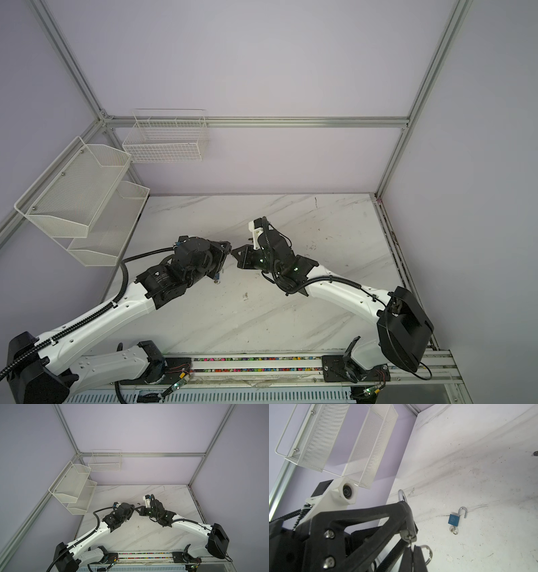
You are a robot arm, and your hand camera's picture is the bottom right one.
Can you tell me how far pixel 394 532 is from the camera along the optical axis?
0.311 ft

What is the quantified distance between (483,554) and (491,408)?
358 mm

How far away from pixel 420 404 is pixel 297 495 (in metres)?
0.690

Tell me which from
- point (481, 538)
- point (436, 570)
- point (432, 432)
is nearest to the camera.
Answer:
point (481, 538)

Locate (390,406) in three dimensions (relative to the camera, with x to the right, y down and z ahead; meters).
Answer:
(-0.047, -0.289, 0.442)

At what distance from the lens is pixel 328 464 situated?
1.644ft

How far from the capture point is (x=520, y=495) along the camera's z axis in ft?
0.690

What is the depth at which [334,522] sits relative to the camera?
10.5 centimetres

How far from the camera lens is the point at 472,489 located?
11.31 inches

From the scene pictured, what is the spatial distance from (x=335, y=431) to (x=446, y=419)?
0.406 meters

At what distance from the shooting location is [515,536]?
0.201 meters

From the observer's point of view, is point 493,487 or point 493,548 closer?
point 493,548

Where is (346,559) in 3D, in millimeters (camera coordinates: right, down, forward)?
(-38, 45, 82)

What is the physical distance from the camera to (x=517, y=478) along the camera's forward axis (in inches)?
8.70

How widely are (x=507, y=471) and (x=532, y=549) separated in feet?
0.464

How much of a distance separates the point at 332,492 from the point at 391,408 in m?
0.418

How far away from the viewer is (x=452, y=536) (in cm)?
29.2

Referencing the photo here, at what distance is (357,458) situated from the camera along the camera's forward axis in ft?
1.761

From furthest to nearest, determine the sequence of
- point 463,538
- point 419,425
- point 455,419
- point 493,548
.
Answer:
1. point 419,425
2. point 455,419
3. point 463,538
4. point 493,548

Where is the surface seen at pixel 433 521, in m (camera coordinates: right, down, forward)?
(0.094, 0.096, 0.350)

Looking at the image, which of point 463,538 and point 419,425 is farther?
point 419,425

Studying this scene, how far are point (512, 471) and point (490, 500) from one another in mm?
72
